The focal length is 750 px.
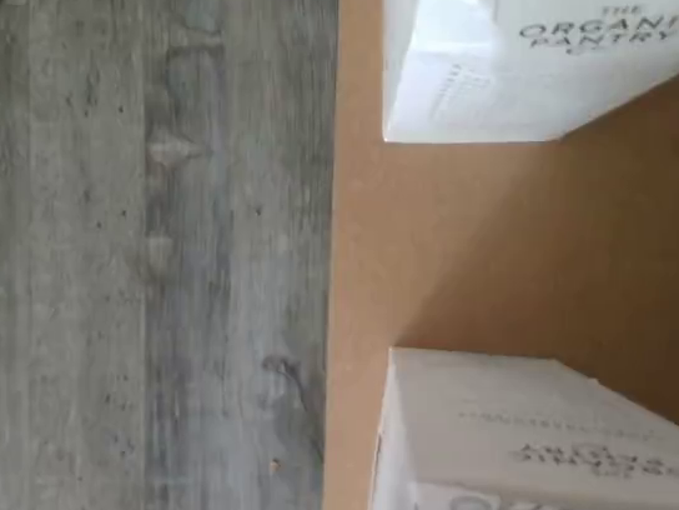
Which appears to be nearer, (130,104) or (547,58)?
(547,58)

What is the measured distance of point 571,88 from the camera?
0.575 ft

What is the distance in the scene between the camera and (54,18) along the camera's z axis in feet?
1.190

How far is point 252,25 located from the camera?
0.362 m

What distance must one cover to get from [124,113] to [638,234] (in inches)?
9.31

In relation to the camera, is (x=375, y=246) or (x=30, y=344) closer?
(x=375, y=246)

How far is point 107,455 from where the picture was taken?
36.6 cm

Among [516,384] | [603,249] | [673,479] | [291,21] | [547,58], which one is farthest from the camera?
[291,21]

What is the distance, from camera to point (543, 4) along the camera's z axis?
11.7 cm

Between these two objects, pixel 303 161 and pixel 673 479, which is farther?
pixel 303 161

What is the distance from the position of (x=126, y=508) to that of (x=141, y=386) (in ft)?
0.197

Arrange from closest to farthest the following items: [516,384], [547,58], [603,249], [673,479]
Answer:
[673,479]
[547,58]
[516,384]
[603,249]

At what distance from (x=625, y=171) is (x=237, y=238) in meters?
0.177

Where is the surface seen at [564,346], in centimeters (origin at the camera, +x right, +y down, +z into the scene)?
(8.6, 3.5, 28.7)

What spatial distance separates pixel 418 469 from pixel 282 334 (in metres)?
0.252

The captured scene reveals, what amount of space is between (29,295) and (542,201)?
243 millimetres

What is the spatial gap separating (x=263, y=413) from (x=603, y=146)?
197 millimetres

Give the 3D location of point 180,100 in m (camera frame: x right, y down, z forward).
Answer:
(-0.076, -0.073, 0.363)

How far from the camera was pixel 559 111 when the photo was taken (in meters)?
0.213

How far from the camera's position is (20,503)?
367mm

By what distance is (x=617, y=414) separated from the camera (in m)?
0.177

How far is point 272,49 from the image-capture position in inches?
14.27

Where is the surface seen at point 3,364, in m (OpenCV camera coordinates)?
(-0.163, 0.053, 0.366)
